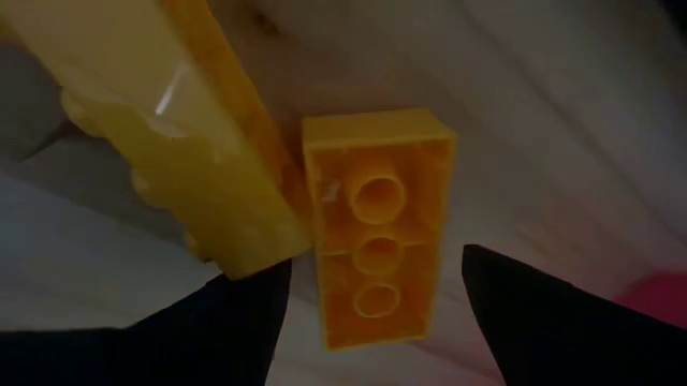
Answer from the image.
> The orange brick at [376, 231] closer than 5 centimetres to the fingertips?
yes
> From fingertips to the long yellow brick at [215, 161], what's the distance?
6.5 centimetres
